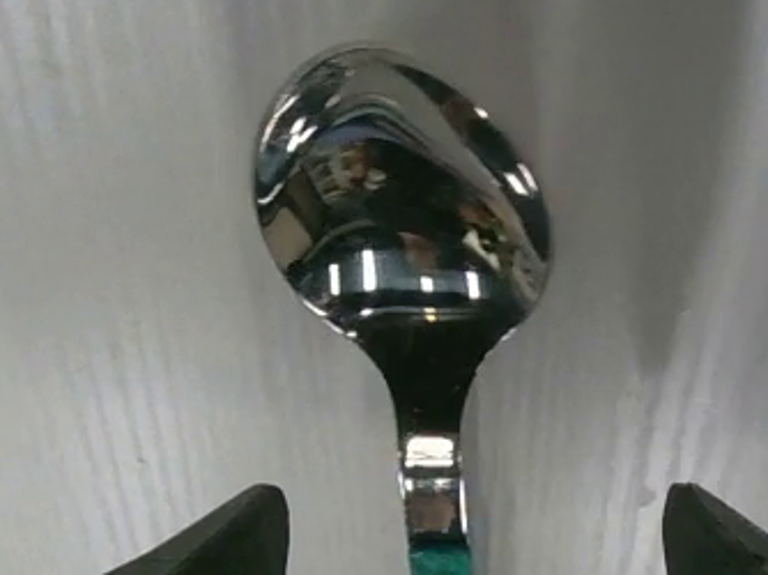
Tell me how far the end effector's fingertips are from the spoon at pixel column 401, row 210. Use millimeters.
53 millimetres.
